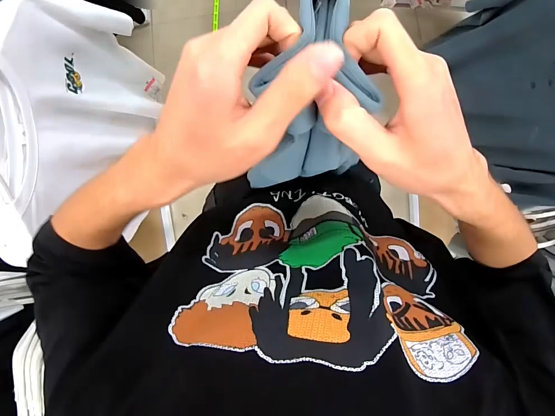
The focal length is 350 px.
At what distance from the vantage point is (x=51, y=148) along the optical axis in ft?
1.493

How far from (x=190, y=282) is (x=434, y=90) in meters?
0.275

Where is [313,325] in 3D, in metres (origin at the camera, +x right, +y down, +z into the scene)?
(0.027, 0.088, 0.250)

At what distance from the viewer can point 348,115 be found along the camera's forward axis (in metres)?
0.173

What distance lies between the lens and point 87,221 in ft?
0.863

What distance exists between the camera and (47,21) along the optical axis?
1.349ft

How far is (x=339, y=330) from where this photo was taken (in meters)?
0.244

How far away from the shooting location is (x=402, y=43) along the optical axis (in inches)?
6.22

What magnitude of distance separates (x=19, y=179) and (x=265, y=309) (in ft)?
1.318

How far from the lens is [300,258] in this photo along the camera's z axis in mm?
339

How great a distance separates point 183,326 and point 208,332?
0.030 meters

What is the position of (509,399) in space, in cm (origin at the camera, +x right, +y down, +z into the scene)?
(16.9, 14.7, 18.4)

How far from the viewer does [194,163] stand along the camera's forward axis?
19.7 cm

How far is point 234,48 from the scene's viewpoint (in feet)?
0.520

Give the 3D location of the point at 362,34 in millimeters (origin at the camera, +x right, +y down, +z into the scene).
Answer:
(47, -92, 166)
